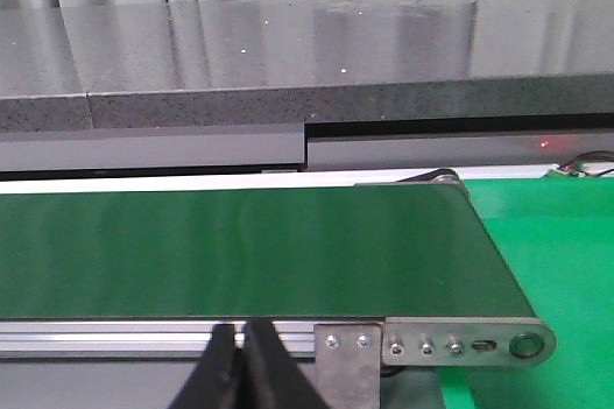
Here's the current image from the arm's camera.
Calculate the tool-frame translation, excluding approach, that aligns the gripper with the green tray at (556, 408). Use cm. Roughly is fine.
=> right 17 cm; down 14 cm
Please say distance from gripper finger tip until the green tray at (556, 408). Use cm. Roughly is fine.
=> approx 27 cm
